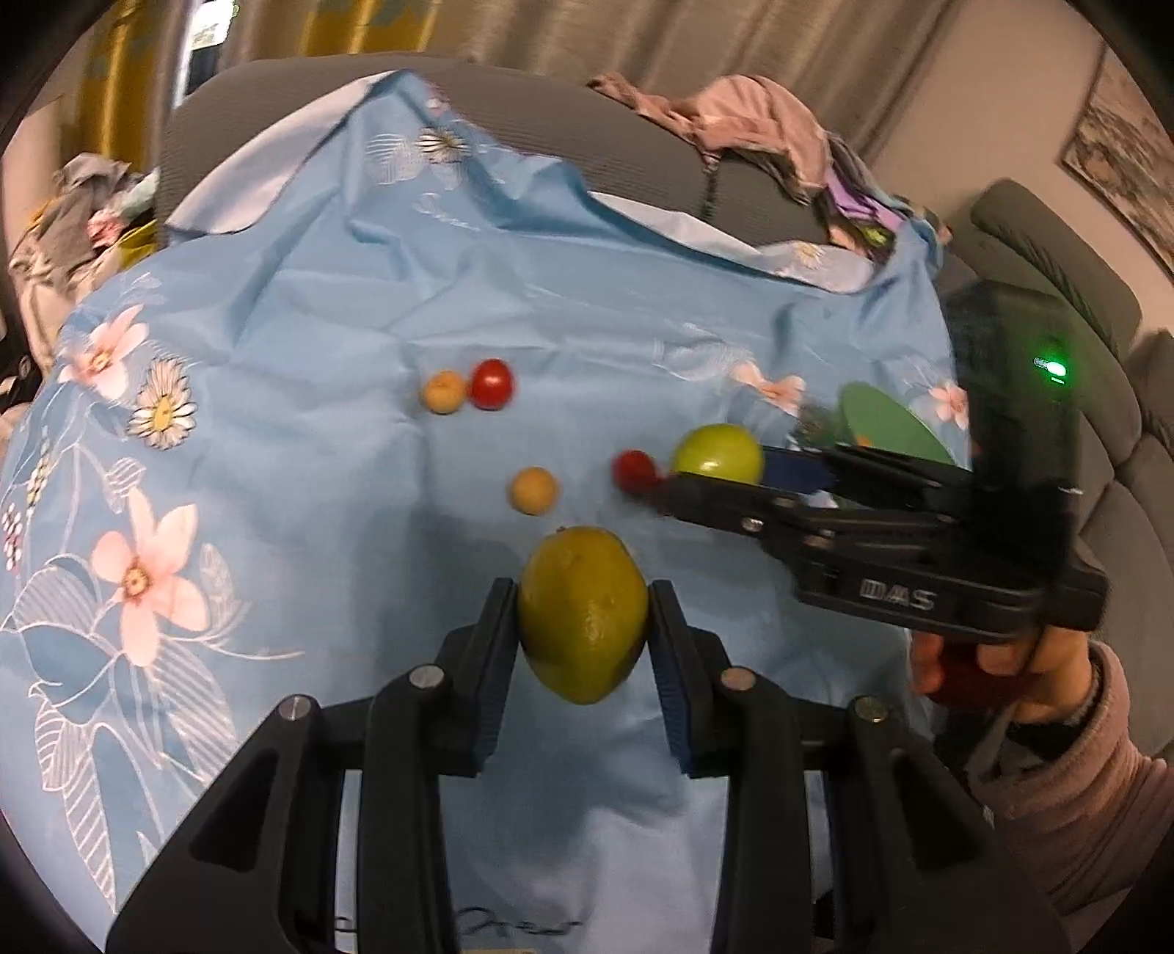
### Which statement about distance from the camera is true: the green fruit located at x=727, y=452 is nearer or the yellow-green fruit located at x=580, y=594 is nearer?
the yellow-green fruit is nearer

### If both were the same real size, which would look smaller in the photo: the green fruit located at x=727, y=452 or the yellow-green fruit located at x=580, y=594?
the green fruit

